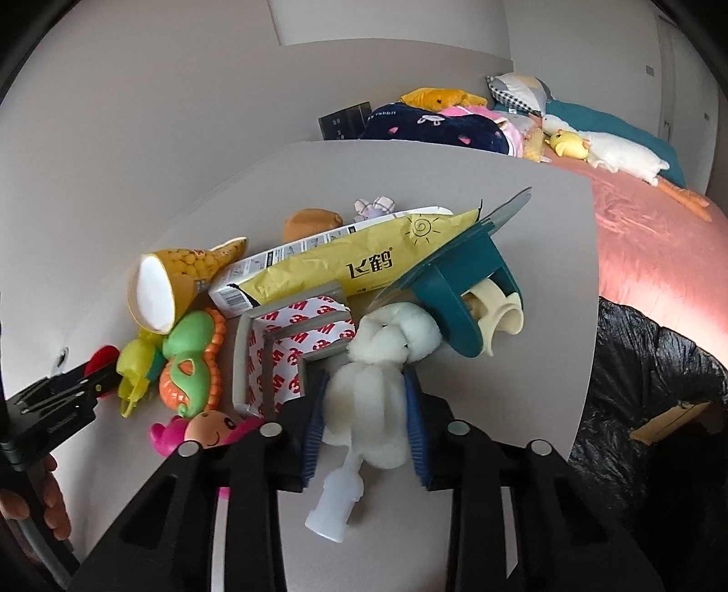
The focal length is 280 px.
Input: Can you tell me which is farther away, pixel (x=234, y=143) or pixel (x=326, y=109)?
Output: pixel (x=326, y=109)
Input: Check whether the camera can see a yellow packet. (yes/no)
Output: yes
Input: Tell me how far into the scene pixel (x=359, y=188) sits, measured from the camera.
Output: 28 cm
Input: How far back from the lens is the white fluffy sponge brush? (Use None if it's out of view.)
Output: 10 cm
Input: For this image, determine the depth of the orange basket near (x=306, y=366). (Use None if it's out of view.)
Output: None
Input: Range to the plastic handle near (x=335, y=515)? (Use None if it's out of view.)
Output: 9 cm
